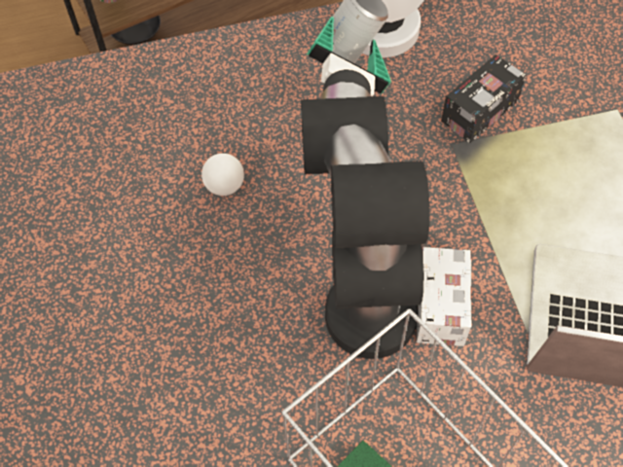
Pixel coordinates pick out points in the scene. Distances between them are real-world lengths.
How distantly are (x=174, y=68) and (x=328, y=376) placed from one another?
75.3 centimetres

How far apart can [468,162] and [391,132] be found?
0.14 meters

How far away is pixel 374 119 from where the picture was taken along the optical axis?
1152 mm

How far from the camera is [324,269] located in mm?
1348

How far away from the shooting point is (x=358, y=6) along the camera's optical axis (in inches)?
52.73

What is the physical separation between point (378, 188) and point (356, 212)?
0.130ft

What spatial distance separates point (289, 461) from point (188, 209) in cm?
45.1

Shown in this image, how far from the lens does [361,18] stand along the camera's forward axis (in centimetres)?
134.5

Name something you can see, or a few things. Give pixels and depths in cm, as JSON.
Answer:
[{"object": "box", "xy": [446, 296], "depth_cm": 124.2}]

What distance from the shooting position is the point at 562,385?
4.088 feet

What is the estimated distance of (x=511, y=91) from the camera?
1450 millimetres

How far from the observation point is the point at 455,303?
1236mm

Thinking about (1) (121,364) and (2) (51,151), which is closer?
(1) (121,364)

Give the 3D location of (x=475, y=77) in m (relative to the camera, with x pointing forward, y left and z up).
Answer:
(1.448, -0.277, 0.264)

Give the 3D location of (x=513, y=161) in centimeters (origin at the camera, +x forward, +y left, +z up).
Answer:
(144.5, -34.1, 12.1)

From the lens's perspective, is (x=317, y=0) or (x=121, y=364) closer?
(x=121, y=364)

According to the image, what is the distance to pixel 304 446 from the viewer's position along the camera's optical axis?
3.937ft

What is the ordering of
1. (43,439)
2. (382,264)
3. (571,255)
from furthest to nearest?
(571,255) → (43,439) → (382,264)
